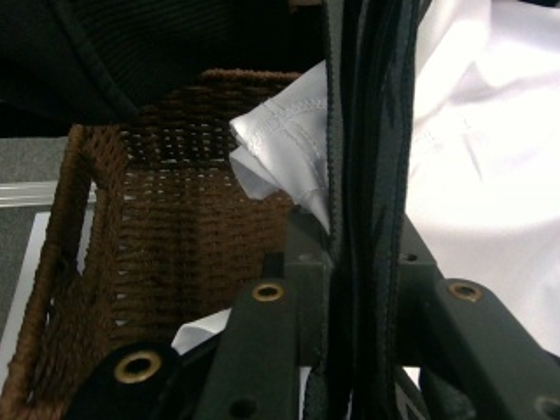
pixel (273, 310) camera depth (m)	0.066
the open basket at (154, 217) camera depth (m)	0.365
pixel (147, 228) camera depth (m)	0.358
